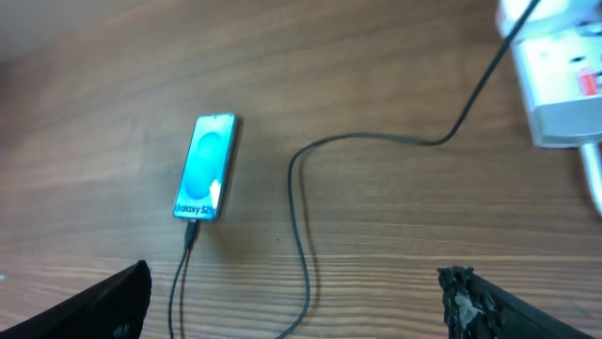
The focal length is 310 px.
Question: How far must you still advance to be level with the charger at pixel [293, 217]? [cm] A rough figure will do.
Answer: 21 centimetres forward.

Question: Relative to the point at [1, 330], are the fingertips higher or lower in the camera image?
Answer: In the camera image, the fingertips appear higher than the point at [1, 330].

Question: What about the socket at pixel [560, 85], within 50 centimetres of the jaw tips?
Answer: yes

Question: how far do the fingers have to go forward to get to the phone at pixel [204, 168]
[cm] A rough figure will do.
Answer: About 29 centimetres, forward only.

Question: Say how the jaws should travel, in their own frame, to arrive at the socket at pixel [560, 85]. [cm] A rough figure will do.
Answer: Go 22 centimetres right, 3 centimetres up and 20 centimetres forward.

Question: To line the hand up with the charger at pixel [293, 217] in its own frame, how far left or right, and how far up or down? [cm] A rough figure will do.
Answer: Shift 1 centimetre left and 11 centimetres down.

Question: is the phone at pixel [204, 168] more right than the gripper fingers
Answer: no

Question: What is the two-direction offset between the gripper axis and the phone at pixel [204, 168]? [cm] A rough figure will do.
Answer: The alignment correction needed for the phone at pixel [204, 168] in the tool frame is 12 centimetres left and 9 centimetres down.

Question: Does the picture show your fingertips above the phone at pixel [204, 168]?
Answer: No.

